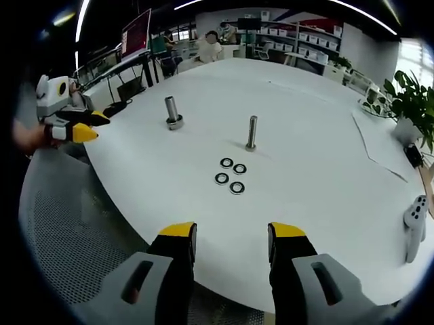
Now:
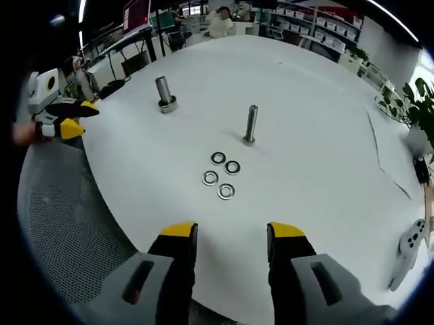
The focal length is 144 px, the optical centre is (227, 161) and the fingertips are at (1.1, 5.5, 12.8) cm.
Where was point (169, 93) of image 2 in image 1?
[176, 112]
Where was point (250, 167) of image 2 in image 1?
[256, 169]
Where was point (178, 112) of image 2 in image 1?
[185, 129]
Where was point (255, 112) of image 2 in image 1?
[255, 121]
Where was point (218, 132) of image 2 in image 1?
[222, 141]
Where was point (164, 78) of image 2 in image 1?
[172, 98]
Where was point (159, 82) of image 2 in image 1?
[168, 101]
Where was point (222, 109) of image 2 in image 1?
[224, 124]
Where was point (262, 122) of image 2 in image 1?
[261, 132]
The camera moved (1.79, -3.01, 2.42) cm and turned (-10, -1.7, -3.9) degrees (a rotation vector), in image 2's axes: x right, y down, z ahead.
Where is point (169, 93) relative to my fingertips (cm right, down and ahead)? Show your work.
Same point in image 1: (176, 112)
Lens distortion: too large to triangulate
Depth by eye ≈ 22.1 cm
Right of the camera ≈ -10.4 cm
Down from the camera ≈ -12.2 cm
From the fingertips = (right, down, depth) − fingertips = (-10.4, -12.2, 22.1) − (1.1, 5.5, 12.8) = (-11.5, -17.7, 9.3) cm
Is that point where the fingertips would close? no
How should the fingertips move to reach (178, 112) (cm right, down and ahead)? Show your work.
Same point in image 1: (185, 129)
Lens distortion: too large to triangulate
Depth by eye ≈ 23.9 cm
Right of the camera ≈ -8.8 cm
Down from the camera ≈ -8.9 cm
From the fingertips = (right, down, depth) − fingertips = (-8.8, -8.9, 23.9) − (1.1, 5.5, 12.8) = (-9.9, -14.4, 11.1) cm
Is that point where the fingertips would close? no
